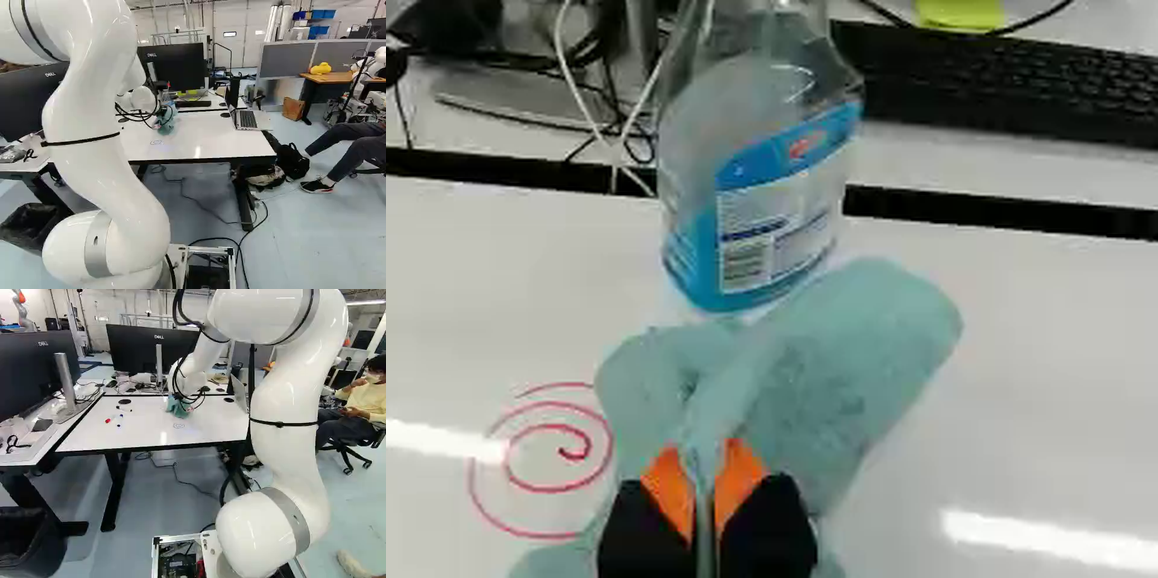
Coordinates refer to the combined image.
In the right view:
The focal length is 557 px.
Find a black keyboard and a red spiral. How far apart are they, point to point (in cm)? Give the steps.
Black keyboard: at (1040, 84), depth ≈ 40.7 cm
Red spiral: at (550, 462), depth ≈ 28.4 cm
Offset across the image ≈ 41.7 cm
Depth offset = 40.7 − 28.4 = 12.3 cm
Straight-line distance = √(offset across the image² + depth offset²) = √(41.7² + 12.3²) = 43.5 cm
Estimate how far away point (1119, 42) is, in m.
0.488
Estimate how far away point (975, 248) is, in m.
0.363
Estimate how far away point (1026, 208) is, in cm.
38.2
